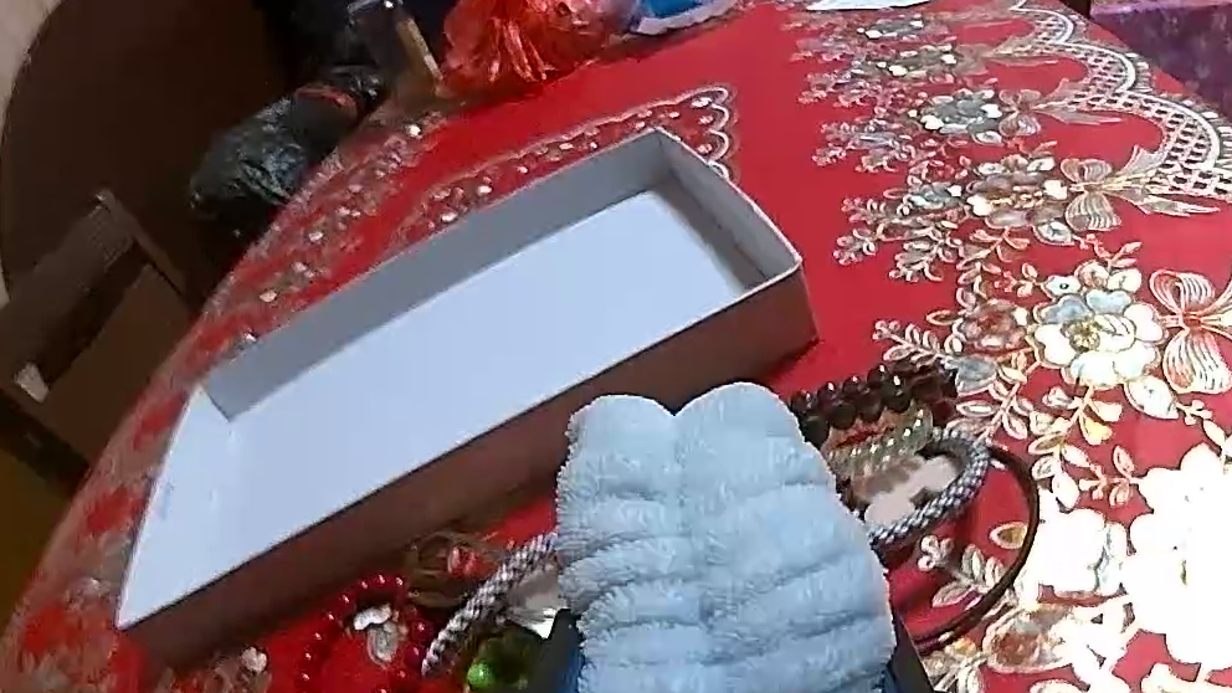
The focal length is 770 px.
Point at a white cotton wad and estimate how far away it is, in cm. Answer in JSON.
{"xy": [723, 590], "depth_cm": 10.7}
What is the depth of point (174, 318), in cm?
95.7
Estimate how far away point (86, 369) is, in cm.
78.1
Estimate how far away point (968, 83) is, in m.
0.433
